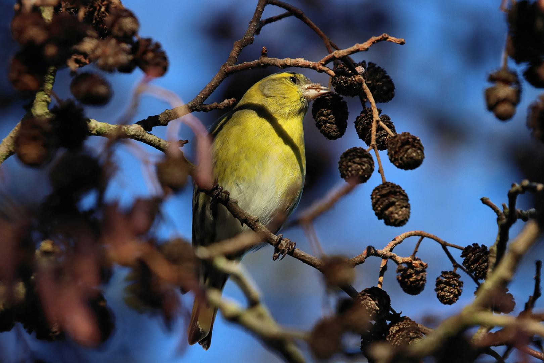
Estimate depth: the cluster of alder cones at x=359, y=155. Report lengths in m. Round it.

about 0.28 m

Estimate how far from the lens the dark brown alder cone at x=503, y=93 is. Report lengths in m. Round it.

about 0.26 m

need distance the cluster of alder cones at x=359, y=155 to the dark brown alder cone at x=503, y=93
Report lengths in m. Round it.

about 0.06 m

